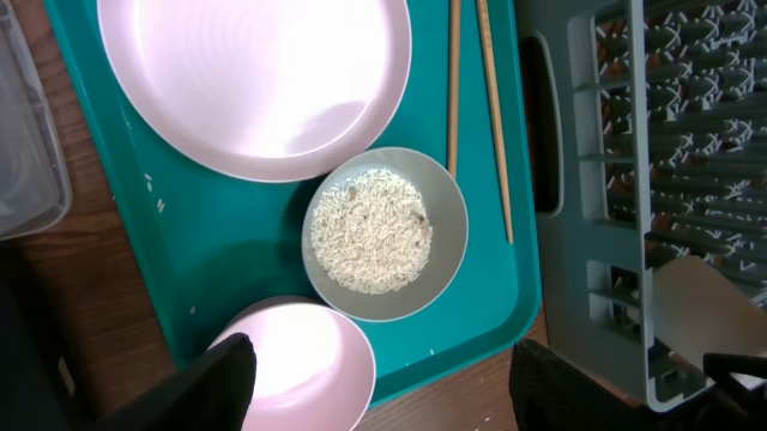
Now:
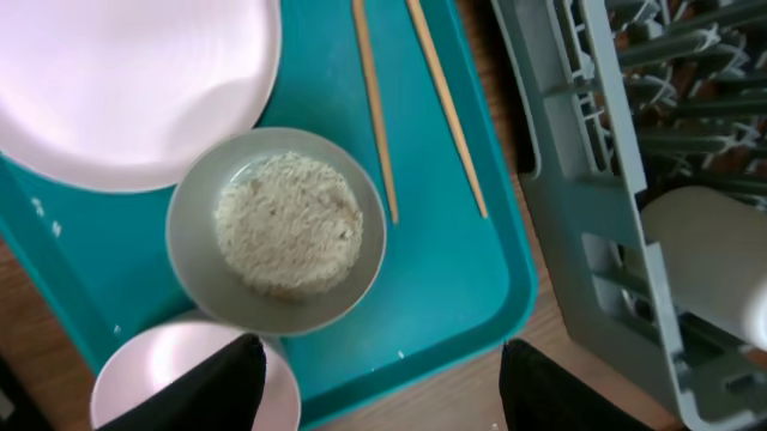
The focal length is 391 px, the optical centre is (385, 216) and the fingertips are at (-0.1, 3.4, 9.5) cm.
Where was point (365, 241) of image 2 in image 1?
[432, 250]
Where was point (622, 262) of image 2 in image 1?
[614, 285]
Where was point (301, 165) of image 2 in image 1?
[391, 181]
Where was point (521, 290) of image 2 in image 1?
[527, 303]
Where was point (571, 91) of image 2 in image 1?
[600, 159]
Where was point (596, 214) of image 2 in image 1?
[604, 246]
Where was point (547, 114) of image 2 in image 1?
[579, 172]
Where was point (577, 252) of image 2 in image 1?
[579, 274]
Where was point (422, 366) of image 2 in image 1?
[449, 363]
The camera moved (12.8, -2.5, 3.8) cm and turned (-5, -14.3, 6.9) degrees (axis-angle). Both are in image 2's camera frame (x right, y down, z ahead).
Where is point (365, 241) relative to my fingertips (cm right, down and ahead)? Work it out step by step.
Match in image 1: (432, 250)
Lens distortion: small
Corrected for the turn = (432, 250) rotated by (5, 14.3, -6.9) degrees = (538, 204)
Disparity in x = 538 - 365 = 173 px
Pixels from centre = 538 - 385 = 153 px
Depth = (focal length * move right - pixels from centre * move ahead) / disparity = (391 * 12.8 - 153 * 3.8) / 173 = (5004.8 - 581.4) / 173 = 4423.4 / 173 = 25.6 cm
Right of the camera = (x - centre x) * depth / focal length = (365 - 385) * 25.6 / 391 = -1.3 cm
Down from the camera = (y - centre y) * depth / focal length = (241 - 216) * 25.6 / 391 = 1.6 cm
Offset = (right, down, depth) - fingertips = (-1.3, 1.6, 25.6) - (-0.1, 3.4, 9.5) = (-1.2, -1.8, 16.1) cm
Would the fingertips close on that exact spot? no
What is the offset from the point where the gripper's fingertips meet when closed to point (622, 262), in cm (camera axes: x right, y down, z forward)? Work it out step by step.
Match in image 1: (614, 285)
Lens distortion: small
Corrected for the turn = (614, 285) rotated by (5, 14.3, -6.9) degrees = (774, 221)
Disparity in x = 774 - 622 = 152 px
Pixels from centre = 774 - 385 = 389 px
Depth = (focal length * move right - pixels from centre * move ahead) / disparity = (391 * 12.8 - 389 * 3.8) / 152 = (5004.8 - 1478.2) / 152 = 3526.6 / 152 = 23.2 cm
Right of the camera ≈ 14.2 cm
Down from the camera ≈ 2.8 cm
Offset = (right, down, depth) - fingertips = (14.2, 2.8, 23.2) - (-0.1, 3.4, 9.5) = (14.3, -0.6, 13.7) cm
Would the fingertips close on that exact spot? no
